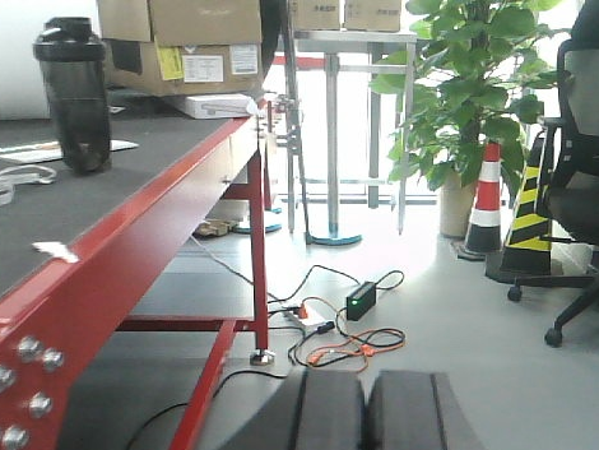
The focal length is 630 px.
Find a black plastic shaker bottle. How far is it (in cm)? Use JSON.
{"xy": [73, 92], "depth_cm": 86.2}
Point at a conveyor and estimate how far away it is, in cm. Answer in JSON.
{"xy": [10, 242], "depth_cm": 63.0}
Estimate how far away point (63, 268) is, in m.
0.578
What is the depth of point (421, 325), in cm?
238.0
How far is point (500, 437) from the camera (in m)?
1.732
